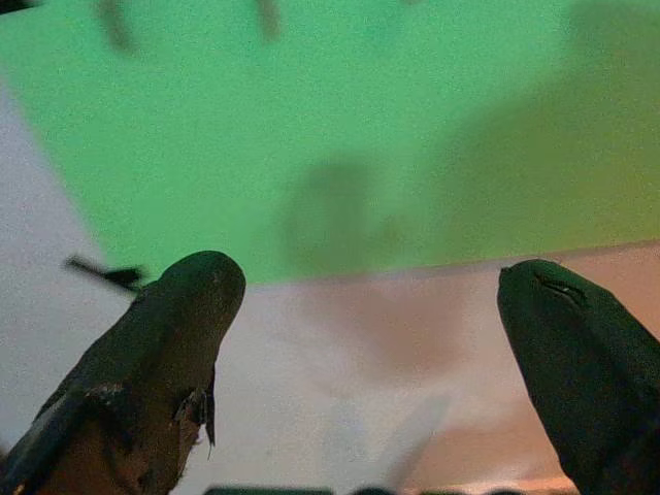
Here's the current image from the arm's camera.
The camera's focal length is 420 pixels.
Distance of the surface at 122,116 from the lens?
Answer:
286 mm
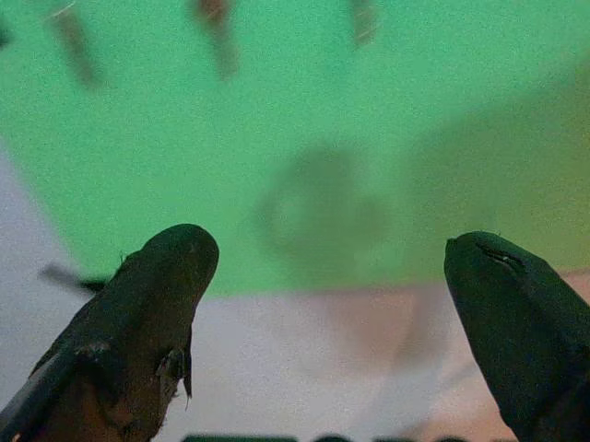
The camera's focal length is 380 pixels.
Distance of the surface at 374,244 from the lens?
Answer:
312 mm
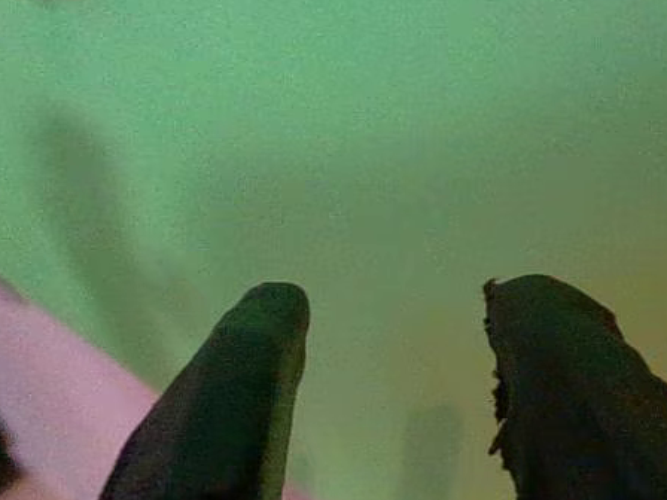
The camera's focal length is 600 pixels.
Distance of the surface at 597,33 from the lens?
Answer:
98 mm
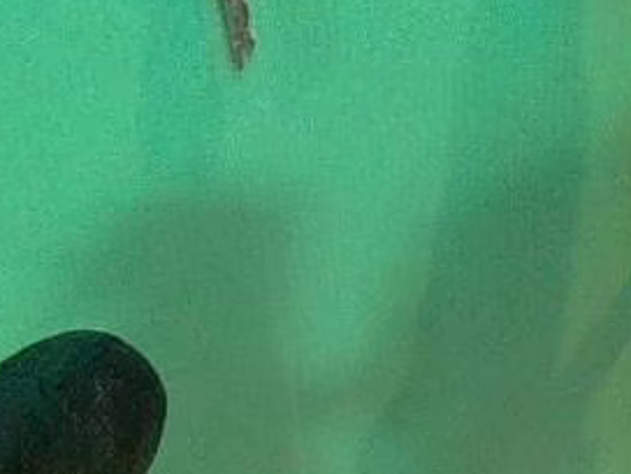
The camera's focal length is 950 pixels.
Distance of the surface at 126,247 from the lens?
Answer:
262 mm
